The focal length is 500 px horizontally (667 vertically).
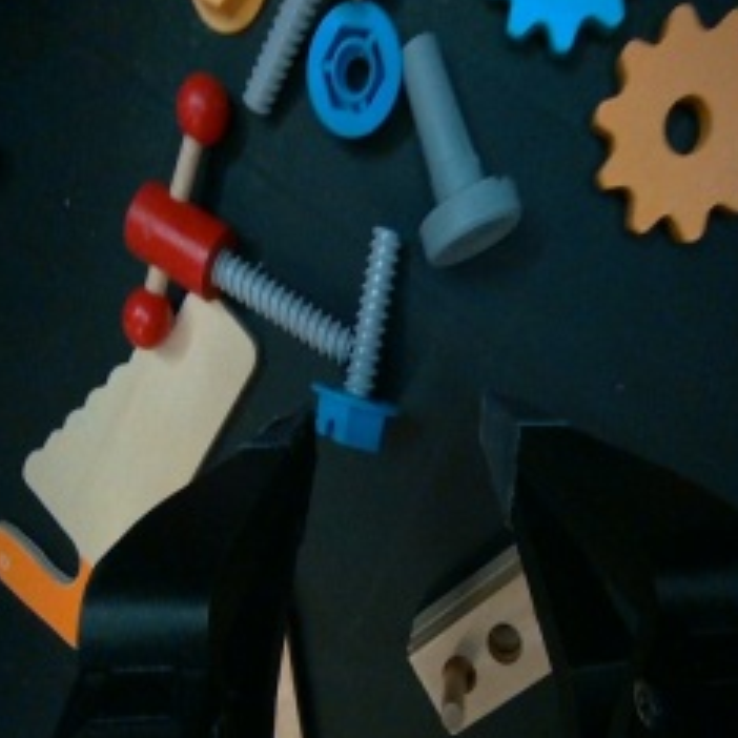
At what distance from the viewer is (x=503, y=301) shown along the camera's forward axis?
17.9 cm

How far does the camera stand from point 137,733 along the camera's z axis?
6.5cm

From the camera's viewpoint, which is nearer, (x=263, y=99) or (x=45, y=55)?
(x=263, y=99)

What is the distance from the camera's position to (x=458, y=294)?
0.183m

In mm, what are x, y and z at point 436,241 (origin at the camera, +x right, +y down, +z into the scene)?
(21, -30, 156)

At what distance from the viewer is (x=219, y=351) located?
0.207 meters

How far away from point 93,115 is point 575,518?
0.227 m

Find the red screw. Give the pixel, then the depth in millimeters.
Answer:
[178, 244], 187 millimeters

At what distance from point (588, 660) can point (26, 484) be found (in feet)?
0.886

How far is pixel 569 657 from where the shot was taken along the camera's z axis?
10.1 cm

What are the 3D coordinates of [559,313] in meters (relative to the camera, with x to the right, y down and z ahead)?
(0.068, -0.015, 0.175)

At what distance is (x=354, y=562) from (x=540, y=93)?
153 millimetres

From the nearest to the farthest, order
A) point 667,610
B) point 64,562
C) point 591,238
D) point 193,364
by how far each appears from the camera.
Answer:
point 667,610, point 591,238, point 193,364, point 64,562

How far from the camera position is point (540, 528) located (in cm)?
11.8

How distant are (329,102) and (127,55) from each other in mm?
98

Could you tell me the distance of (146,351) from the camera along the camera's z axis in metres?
0.217

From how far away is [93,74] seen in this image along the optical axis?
21.2 centimetres

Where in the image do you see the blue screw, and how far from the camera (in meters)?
(361, 364), 0.178 meters

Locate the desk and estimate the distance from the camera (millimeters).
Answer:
(600, 307), 171 millimeters

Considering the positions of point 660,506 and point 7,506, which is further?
point 7,506
